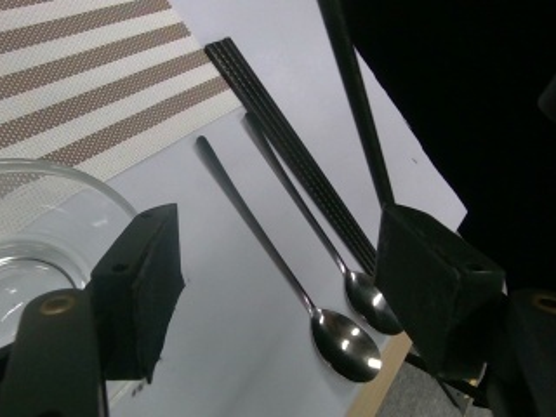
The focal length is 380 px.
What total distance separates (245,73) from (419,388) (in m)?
1.451

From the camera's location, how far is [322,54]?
34.4 centimetres

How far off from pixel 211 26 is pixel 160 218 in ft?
0.748

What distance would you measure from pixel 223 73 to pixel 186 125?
0.181ft

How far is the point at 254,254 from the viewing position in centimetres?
23.6

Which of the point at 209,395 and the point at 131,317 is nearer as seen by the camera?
the point at 131,317

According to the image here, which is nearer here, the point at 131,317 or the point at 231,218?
the point at 131,317

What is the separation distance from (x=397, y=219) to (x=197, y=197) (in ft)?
0.488

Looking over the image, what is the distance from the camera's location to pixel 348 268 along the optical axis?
0.911 ft

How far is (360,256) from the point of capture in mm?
289

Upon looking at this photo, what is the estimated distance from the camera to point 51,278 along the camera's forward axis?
16.4 cm

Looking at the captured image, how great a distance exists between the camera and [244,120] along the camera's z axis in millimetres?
265

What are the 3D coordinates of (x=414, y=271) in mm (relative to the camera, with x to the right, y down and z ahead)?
(31, 15, 89)

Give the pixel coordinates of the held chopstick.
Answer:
(360,112)

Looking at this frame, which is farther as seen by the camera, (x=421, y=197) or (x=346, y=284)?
(x=421, y=197)

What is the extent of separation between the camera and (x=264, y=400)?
0.211 meters

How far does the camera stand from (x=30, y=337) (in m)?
0.057

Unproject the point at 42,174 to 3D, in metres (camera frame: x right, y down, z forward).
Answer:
(-0.116, -0.017, 0.175)
